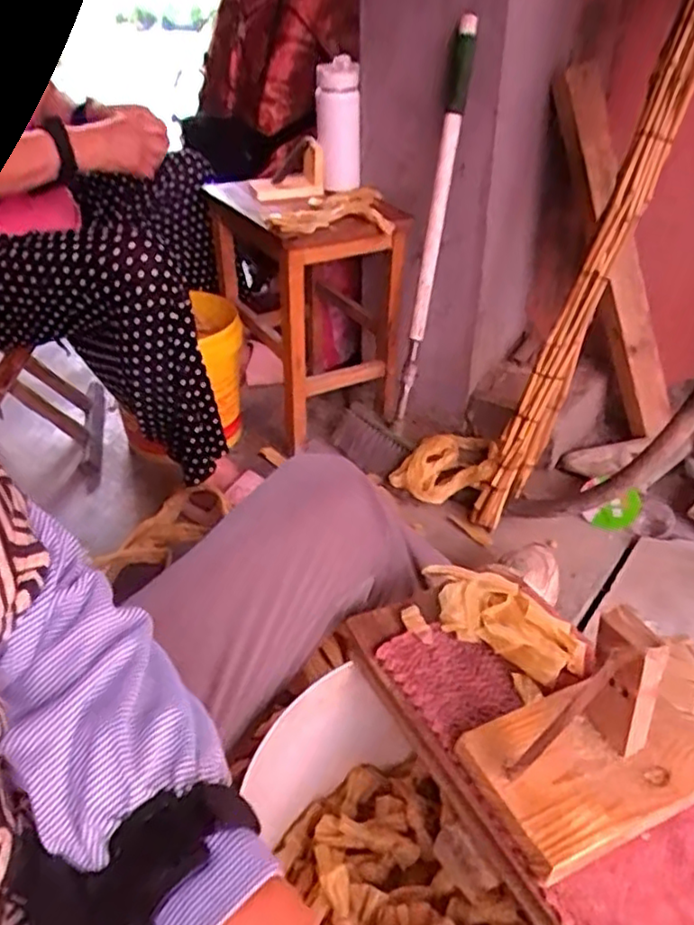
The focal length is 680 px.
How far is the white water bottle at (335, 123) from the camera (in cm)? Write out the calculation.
Edge pixels: (336, 56), (340, 192)
Real span ≈ 22.2 cm
Span in pixels = √((340 - 336)² + (192 - 56)²) = 136 px
Depth = focal length · real span / span in pixels = 680 · 22.2 / 136 = 111.0 cm
